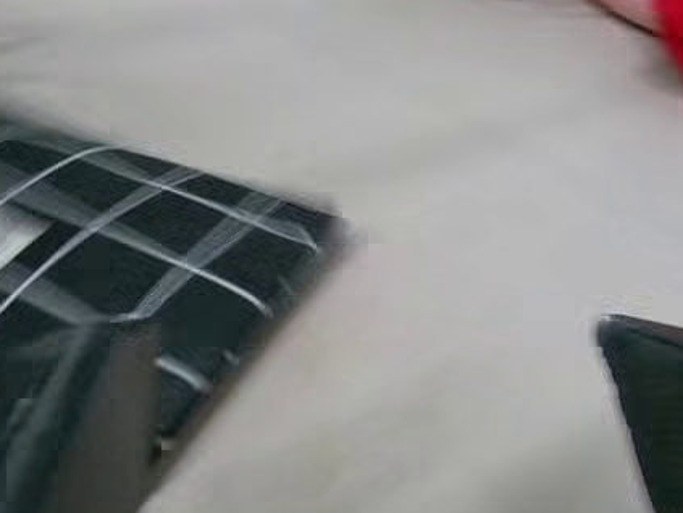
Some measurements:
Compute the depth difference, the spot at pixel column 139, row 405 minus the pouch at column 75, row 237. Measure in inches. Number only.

-4.8

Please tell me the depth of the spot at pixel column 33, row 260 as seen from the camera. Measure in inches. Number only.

7.8

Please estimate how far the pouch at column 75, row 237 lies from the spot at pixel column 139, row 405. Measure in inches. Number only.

5.4

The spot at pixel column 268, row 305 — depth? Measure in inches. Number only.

7.7

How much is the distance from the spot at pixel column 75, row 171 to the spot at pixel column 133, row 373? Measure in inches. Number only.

6.8

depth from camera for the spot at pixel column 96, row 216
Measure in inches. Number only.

8.5

